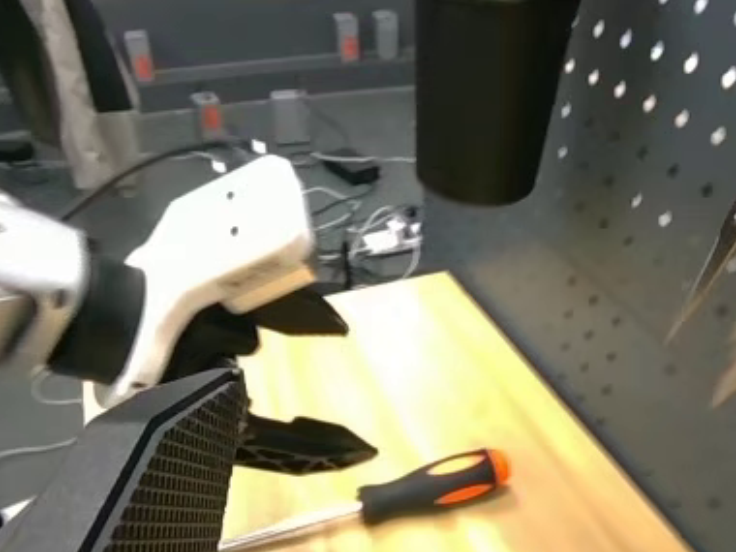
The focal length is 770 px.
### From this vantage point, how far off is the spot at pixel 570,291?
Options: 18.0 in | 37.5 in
18.0 in

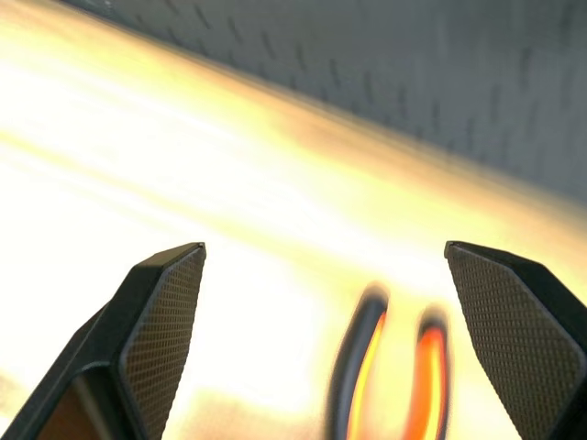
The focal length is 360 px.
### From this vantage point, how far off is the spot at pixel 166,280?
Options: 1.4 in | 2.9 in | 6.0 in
2.9 in

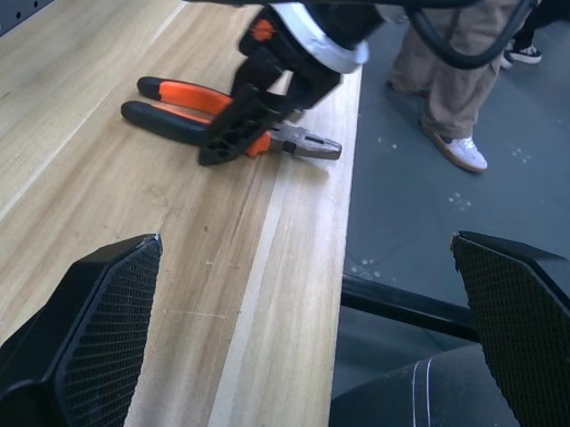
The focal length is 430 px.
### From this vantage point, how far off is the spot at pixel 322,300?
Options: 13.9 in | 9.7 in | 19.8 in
9.7 in

